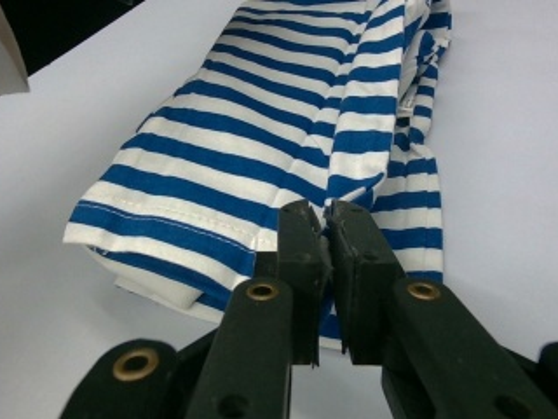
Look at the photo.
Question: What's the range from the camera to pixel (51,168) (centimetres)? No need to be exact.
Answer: Looks like 27 centimetres.

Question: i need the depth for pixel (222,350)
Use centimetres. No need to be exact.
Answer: Depth: 6 centimetres.

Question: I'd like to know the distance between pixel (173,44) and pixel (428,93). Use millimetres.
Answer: I get 254 millimetres.

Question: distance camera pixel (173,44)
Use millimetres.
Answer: 351 millimetres or so.

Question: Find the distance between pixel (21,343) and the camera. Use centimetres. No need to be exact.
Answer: Its depth is about 17 centimetres.

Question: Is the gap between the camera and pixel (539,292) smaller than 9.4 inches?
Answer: yep

